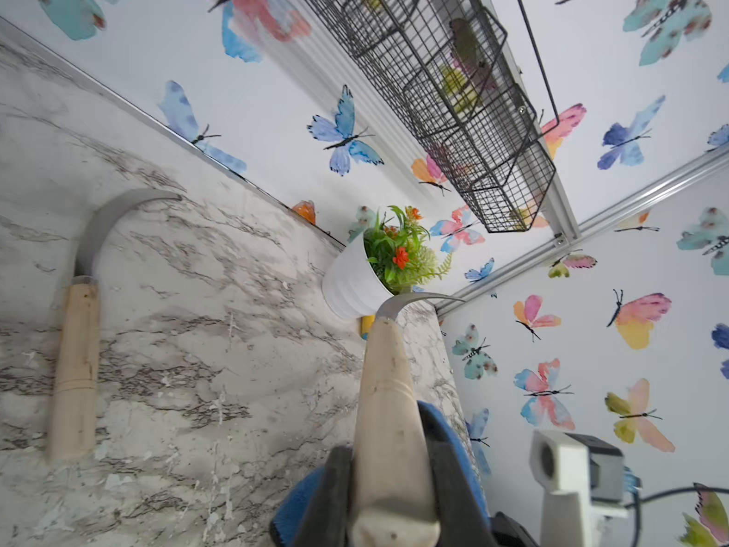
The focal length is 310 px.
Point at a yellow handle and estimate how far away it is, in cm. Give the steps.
Position in the image: (72, 417)
Edge pixels: (70, 459), (81, 276)
Size in pixels = sqrt((81 - 70)**2 + (459 - 276)**2) = 183 px
Real size ~ 13.4 cm
Distance = focal length * real size / size in pixels = 310 * 13.4 / 183 = 22.7 cm
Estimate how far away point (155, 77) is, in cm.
40.2
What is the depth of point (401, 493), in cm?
7.8
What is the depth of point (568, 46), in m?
0.439
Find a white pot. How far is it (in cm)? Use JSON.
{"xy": [353, 288], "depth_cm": 47.7}
